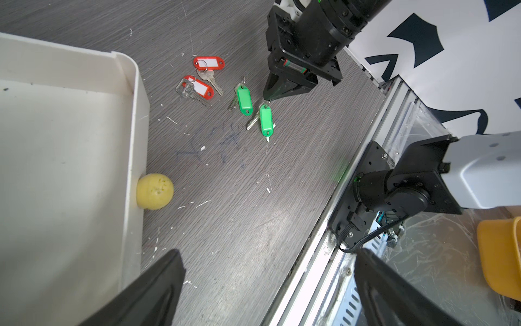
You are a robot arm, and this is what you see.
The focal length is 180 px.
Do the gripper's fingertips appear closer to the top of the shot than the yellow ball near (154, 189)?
no
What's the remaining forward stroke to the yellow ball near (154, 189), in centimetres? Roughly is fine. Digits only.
6
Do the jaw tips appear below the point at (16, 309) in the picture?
no
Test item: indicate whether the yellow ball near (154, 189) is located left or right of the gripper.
left
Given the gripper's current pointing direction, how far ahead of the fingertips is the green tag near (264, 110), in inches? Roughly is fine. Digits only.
10
